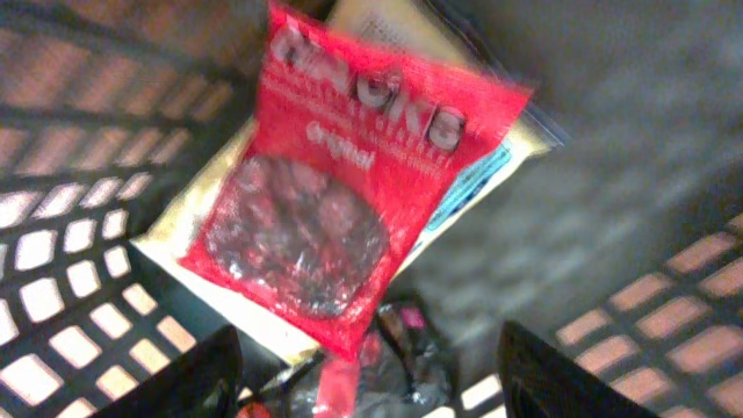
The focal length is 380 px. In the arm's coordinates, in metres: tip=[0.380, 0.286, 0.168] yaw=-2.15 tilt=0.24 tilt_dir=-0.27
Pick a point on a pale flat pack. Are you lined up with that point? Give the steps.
Pale flat pack: at (186, 240)
Going straight down, the gripper lands at: (383, 241)
Error right in the image: about -0.118 m
Error up in the image: about -0.015 m
Image right, in the arm's axes = (cos(yaw), sin(yaw)) = (cos(-2.15), sin(-2.15)) = (-0.547, -0.837)
Image up, in the arm's axes = (-sin(yaw), cos(yaw)) = (0.837, -0.547)
Move = error right * image right + error up * image up = -0.118 * (-0.547, -0.837) + (-0.015) * (0.837, -0.547) = (0.052, 0.107) m
Goal = tip + move = (0.380, 0.286) + (0.052, 0.107) = (0.432, 0.393) m
Length of the move = sqrt(0.052^2 + 0.107^2) = 0.119 m
Lined up (within 0.02 m)? 0.119 >= 0.02, so no
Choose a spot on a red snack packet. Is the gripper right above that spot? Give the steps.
Red snack packet: at (347, 199)
Going straight down, the gripper lands at: (383, 241)
Error right in the image: about -0.017 m
Error up in the image: about 0.020 m
Image right, in the arm's axes = (cos(yaw), sin(yaw)) = (cos(-2.15), sin(-2.15)) = (-0.547, -0.837)
Image up, in the arm's axes = (-sin(yaw), cos(yaw)) = (0.837, -0.547)
Move = error right * image right + error up * image up = -0.017 * (-0.547, -0.837) + 0.020 * (0.837, -0.547) = (0.026, 0.003) m
Goal = tip + move = (0.380, 0.286) + (0.026, 0.003) = (0.406, 0.289) m
Length of the move = sqrt(0.026^2 + 0.003^2) = 0.026 m
Lined up (within 0.02 m)? 0.026 >= 0.02, so no
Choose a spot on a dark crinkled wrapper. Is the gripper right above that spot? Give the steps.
Dark crinkled wrapper: at (405, 347)
Going straight down, the gripper lands at: (383, 241)
Error right in the image: about 0.014 m
Error up in the image: about -0.092 m
Image right, in the arm's axes = (cos(yaw), sin(yaw)) = (cos(-2.15), sin(-2.15)) = (-0.547, -0.837)
Image up, in the arm's axes = (-sin(yaw), cos(yaw)) = (0.837, -0.547)
Move = error right * image right + error up * image up = 0.014 * (-0.547, -0.837) + (-0.092) * (0.837, -0.547) = (-0.085, 0.039) m
Goal = tip + move = (0.380, 0.286) + (-0.085, 0.039) = (0.295, 0.325) m
Length of the move = sqrt((-0.085)^2 + 0.039^2) = 0.094 m
Lined up (within 0.02 m)? 0.094 >= 0.02, so no
